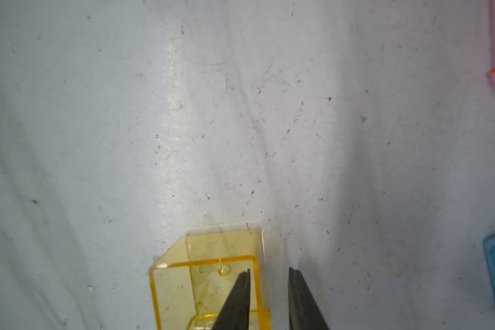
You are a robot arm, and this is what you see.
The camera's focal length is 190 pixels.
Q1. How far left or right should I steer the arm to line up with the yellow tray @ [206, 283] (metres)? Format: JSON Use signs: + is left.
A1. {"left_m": 0.034}

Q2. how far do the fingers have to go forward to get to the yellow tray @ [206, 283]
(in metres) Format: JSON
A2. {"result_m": 0.006}

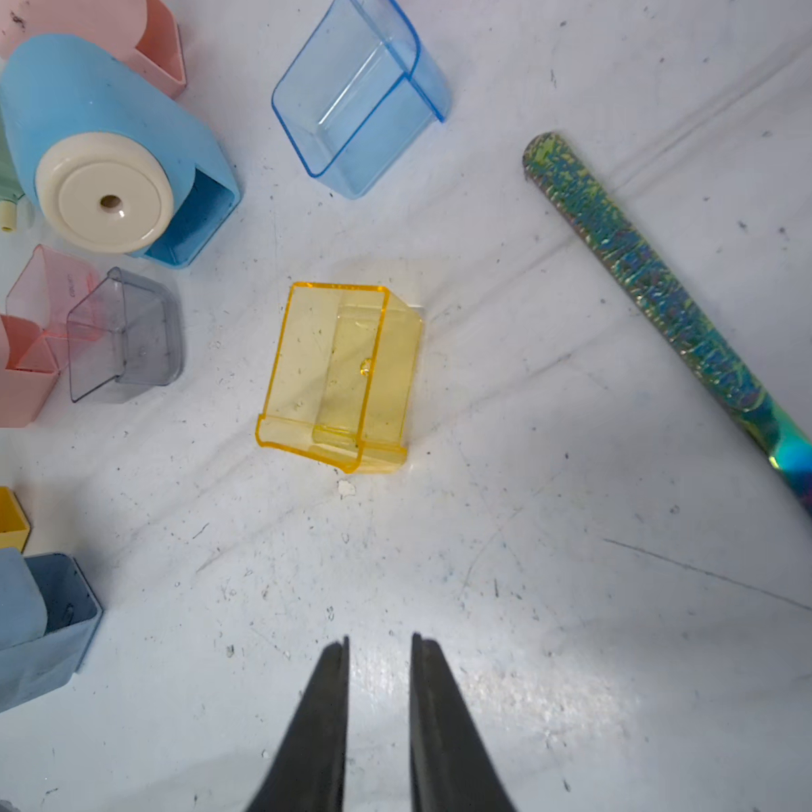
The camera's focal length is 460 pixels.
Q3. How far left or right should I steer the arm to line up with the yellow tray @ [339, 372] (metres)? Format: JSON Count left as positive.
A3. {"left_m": 0.019}

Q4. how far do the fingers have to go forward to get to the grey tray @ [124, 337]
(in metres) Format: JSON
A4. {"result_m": 0.150}

